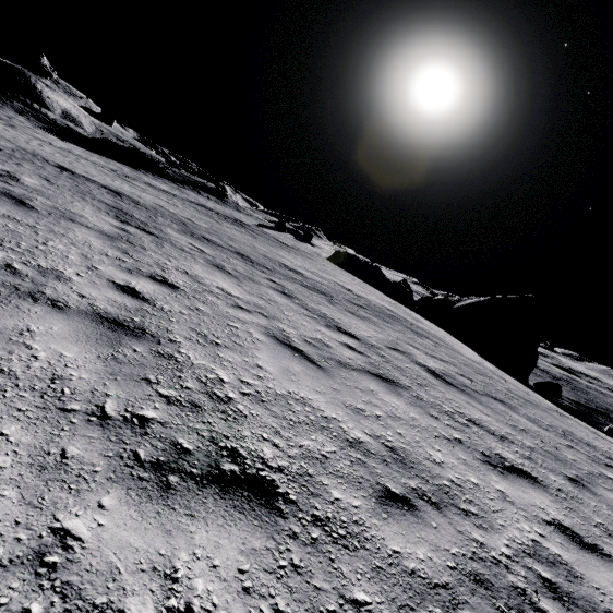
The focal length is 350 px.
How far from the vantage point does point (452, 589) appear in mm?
2297

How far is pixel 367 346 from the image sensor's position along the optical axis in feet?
25.1

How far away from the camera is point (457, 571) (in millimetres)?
2476

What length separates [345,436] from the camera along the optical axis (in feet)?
11.6

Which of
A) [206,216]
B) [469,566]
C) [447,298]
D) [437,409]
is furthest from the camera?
[447,298]

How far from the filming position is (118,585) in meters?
1.51

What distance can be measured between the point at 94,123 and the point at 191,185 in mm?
31794

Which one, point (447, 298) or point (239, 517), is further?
point (447, 298)

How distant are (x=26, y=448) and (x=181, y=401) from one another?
1.10 metres

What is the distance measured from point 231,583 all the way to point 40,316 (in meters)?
2.76

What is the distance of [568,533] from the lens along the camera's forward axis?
367cm

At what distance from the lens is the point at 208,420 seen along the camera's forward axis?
2820 millimetres

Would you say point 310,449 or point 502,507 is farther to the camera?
point 502,507

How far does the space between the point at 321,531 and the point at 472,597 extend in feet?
3.57

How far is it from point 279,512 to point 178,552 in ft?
2.29

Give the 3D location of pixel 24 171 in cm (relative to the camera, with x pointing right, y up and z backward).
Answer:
(-752, 360, -926)

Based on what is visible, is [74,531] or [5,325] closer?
[74,531]

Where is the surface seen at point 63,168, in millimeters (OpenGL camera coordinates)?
(-9423, 5366, -13479)

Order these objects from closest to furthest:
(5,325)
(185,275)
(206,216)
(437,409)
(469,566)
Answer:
(469,566) → (5,325) → (437,409) → (185,275) → (206,216)

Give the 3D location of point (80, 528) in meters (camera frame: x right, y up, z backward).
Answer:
(-1.05, -1.02, -1.65)

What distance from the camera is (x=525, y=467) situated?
16.1ft

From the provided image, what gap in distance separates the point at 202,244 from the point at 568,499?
10.2 metres

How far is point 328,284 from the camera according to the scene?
16.0m
